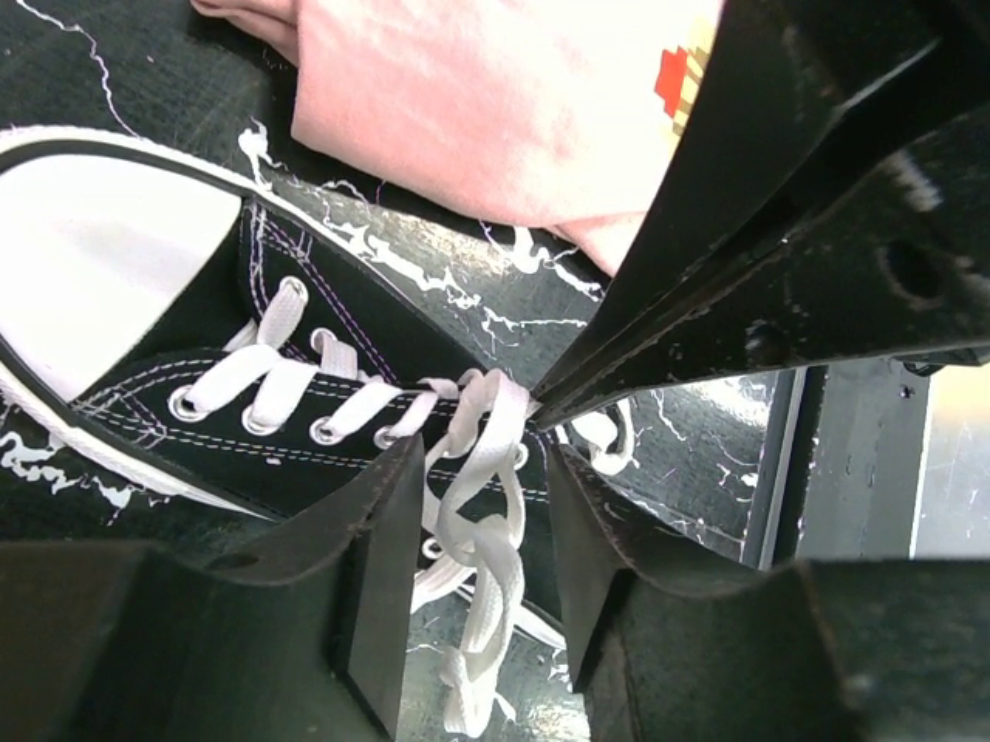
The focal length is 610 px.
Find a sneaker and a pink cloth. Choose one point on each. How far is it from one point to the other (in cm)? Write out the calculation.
Sneaker: at (194, 336), depth: about 14.9 cm
Pink cloth: at (514, 112), depth: about 22.5 cm
Gap in the image plane: about 12.1 cm
Depth gap = 22.5 - 14.9 = 7.6 cm
Straight-line distance = sqrt(gap in the image plane^2 + depth gap^2) = sqrt(12.1^2 + 7.6^2) = 14.3 cm
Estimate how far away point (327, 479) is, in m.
0.168
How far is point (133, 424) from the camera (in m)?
0.145
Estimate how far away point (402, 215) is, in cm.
22.8
